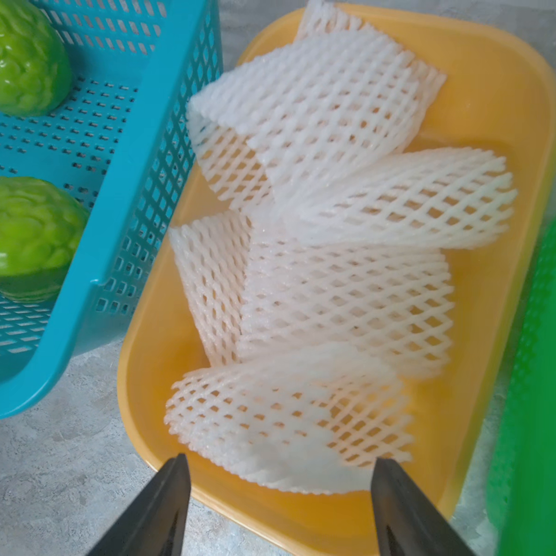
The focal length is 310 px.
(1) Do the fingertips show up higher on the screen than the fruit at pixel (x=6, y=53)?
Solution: no
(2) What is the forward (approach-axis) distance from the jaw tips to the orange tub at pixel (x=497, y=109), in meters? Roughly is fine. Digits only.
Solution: 0.13
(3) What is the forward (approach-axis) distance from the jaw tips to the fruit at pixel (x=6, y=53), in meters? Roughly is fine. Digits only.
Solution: 0.20
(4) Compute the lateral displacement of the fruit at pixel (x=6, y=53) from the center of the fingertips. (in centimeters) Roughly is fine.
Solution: left 19
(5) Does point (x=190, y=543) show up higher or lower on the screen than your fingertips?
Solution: lower
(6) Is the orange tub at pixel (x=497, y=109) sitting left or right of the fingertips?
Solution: right
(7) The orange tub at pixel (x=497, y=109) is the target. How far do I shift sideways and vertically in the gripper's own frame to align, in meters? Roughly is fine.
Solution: right 0.11, then up 0.10
